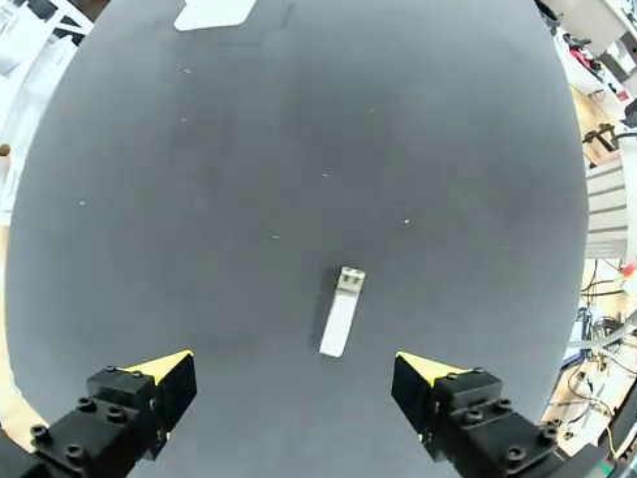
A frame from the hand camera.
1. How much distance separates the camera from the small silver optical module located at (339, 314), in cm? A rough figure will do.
17cm
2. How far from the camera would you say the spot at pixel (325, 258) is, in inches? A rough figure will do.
7in
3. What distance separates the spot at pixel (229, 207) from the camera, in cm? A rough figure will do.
18cm
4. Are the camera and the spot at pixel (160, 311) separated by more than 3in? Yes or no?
Yes
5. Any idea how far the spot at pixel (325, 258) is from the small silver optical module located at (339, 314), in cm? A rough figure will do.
4cm
